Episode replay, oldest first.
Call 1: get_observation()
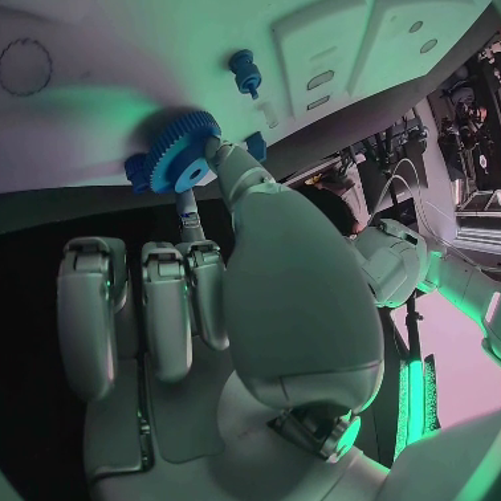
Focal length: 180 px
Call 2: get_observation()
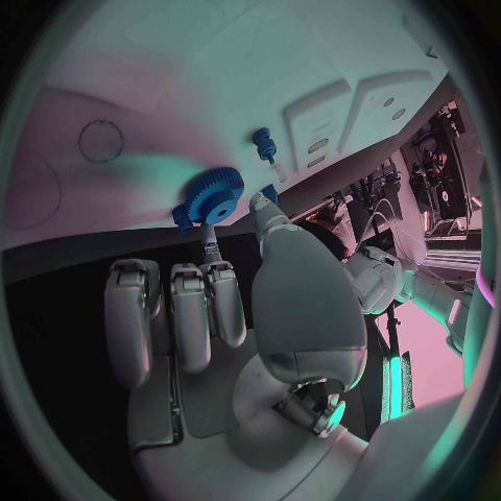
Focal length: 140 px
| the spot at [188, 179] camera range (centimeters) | 10.4 |
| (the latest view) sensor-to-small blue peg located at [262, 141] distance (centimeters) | 8.9 |
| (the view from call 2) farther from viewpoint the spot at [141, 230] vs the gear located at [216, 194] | spot at [141, 230] |
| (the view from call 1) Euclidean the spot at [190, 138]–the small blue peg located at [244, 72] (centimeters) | 4.8 |
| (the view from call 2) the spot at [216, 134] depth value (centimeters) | 7.7 |
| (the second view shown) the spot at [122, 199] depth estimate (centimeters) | 7.8 |
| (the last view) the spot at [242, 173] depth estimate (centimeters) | 13.3 |
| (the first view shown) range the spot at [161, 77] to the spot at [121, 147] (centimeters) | 5.5 |
